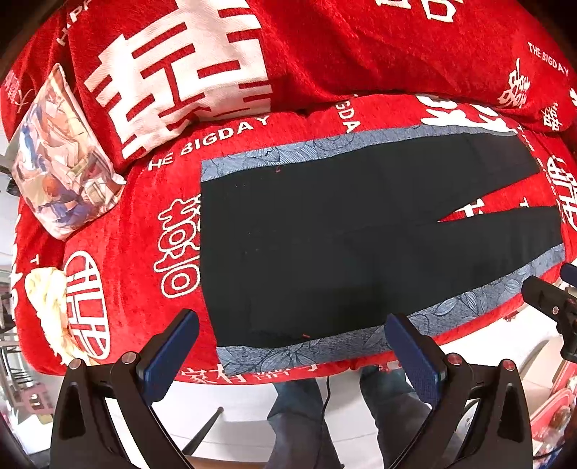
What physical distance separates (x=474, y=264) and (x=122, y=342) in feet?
2.067

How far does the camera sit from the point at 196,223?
0.338m

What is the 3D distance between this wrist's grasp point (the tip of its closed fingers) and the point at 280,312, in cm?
15.8

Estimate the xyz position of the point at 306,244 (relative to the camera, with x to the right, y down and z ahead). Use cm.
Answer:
(2.3, -0.2, 30.3)

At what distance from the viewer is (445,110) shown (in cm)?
36.2

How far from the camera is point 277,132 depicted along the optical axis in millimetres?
398

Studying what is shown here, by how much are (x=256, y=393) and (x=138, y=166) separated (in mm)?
835

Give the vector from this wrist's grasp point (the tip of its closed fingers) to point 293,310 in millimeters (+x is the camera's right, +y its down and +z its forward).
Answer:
(5, 49, 149)

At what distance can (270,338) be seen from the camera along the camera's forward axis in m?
0.274

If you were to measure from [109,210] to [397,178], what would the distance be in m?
0.588

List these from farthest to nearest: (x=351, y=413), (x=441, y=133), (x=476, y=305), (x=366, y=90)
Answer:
1. (x=351, y=413)
2. (x=366, y=90)
3. (x=441, y=133)
4. (x=476, y=305)

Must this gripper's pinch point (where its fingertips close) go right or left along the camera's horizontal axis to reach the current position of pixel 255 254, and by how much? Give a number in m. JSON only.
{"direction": "left", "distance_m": 0.048}

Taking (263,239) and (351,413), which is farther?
(351,413)

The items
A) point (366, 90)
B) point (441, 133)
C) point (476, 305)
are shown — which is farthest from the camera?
point (366, 90)

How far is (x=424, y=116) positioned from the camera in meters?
0.366

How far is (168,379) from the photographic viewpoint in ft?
0.242

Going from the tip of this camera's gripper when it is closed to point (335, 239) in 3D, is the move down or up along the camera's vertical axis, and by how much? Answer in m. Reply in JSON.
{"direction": "up", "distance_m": 0.044}

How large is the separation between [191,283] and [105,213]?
0.316 meters

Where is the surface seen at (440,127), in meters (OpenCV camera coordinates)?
(0.315, -0.248, 0.340)

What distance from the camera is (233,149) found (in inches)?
15.21

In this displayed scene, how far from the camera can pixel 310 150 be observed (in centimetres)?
36.3

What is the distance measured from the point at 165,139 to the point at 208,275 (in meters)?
0.313

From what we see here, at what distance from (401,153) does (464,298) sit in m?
0.265

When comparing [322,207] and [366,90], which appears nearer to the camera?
[322,207]

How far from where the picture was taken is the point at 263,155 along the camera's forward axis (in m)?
0.365

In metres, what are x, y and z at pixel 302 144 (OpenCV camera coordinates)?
(0.022, -0.179, 0.367)

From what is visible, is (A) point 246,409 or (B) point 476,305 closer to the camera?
(B) point 476,305
